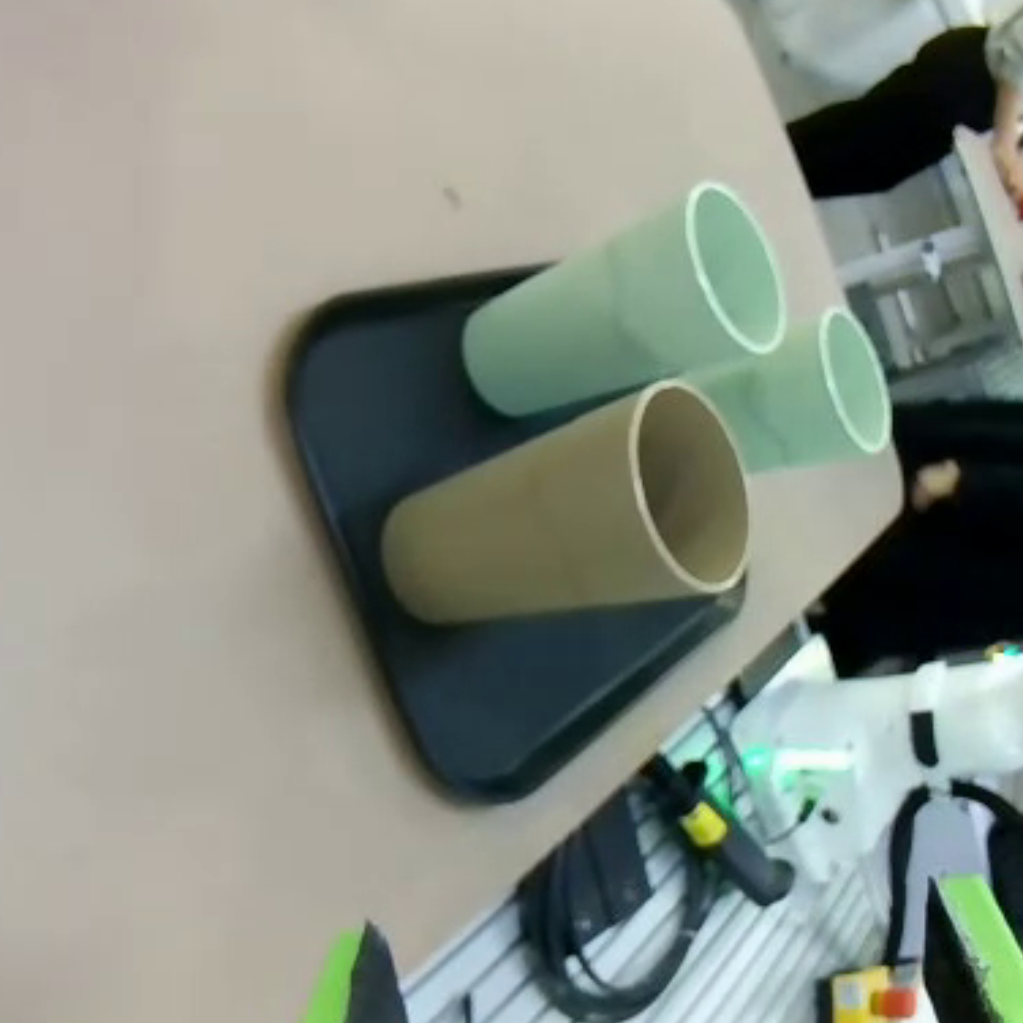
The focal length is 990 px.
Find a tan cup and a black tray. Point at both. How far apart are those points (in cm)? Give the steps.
Tan cup: at (621, 507), depth ≈ 36.4 cm
Black tray: at (499, 700), depth ≈ 50.5 cm
Gap across the image ≈ 11.1 cm
Depth gap = 50.5 − 36.4 = 14.1 cm
Total distance = √(gap across the image² + depth gap²) = √(11.1² + 14.1²) = 17.9 cm
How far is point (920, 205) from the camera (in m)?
3.913
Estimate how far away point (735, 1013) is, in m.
0.869
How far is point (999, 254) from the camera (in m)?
1.946
